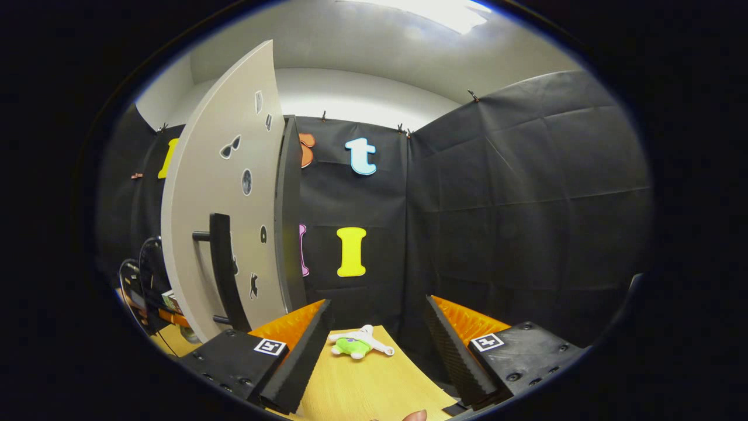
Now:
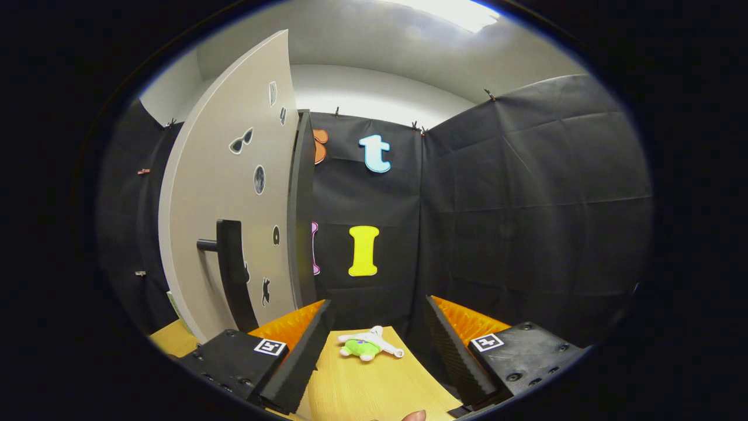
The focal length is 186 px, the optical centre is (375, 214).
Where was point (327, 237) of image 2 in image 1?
[315, 238]
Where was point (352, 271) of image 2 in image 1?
[340, 272]
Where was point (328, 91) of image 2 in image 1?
[317, 95]
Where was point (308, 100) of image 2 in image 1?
[296, 104]
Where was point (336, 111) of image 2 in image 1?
[323, 115]
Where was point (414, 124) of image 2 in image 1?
[399, 126]
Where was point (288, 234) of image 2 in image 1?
[276, 234]
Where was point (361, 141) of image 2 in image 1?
[347, 144]
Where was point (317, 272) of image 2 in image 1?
[306, 273]
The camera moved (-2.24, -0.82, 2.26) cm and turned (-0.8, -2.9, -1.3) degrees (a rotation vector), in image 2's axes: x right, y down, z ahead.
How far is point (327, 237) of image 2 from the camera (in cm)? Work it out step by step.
In image 1: (315, 238)
Lens distortion: small
Corrected for the turn = (315, 238) rotated by (0.8, 2.9, 1.3) degrees = (325, 234)
Disparity in y = 234 - 237 = -3 px, too small to triangulate
Depth by eye ≈ 95.7 cm
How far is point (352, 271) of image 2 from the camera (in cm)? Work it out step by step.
In image 1: (340, 272)
Lens distortion: too large to triangulate
Depth by eye ≈ 99.5 cm
